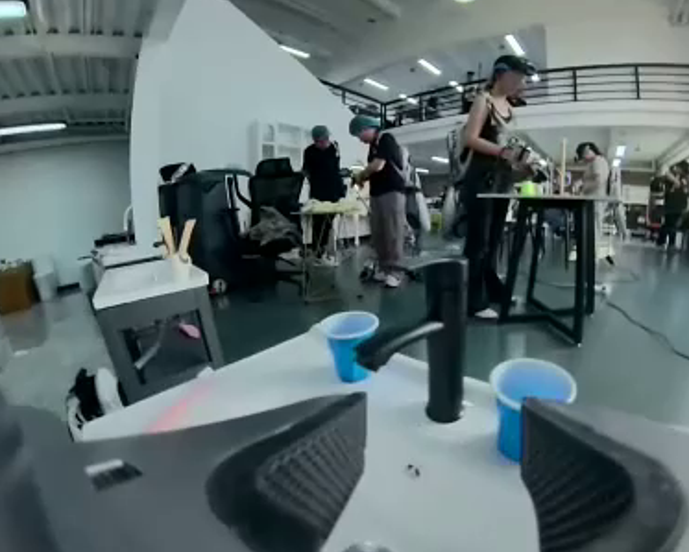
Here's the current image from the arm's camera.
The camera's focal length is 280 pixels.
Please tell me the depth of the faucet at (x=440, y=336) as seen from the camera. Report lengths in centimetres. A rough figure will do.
25 centimetres
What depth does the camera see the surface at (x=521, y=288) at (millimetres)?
1829 millimetres
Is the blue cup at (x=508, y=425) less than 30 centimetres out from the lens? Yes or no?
yes
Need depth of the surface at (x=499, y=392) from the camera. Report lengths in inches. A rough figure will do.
8 inches
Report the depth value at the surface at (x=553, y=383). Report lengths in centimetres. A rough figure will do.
20 centimetres
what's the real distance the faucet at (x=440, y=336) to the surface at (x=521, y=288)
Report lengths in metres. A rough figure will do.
2.02 metres
